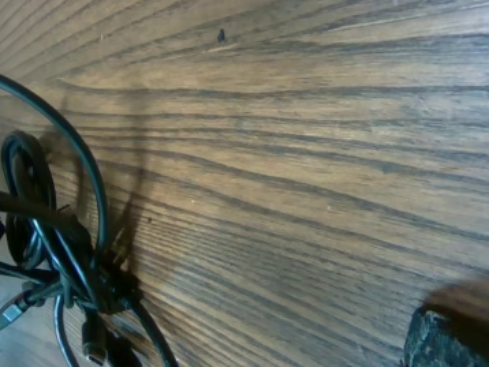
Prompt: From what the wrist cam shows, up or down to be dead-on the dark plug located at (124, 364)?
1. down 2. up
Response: 1

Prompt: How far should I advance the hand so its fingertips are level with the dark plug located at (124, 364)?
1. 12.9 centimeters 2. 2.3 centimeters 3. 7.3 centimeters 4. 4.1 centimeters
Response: 3

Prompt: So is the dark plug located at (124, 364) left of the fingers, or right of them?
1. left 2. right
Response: 1

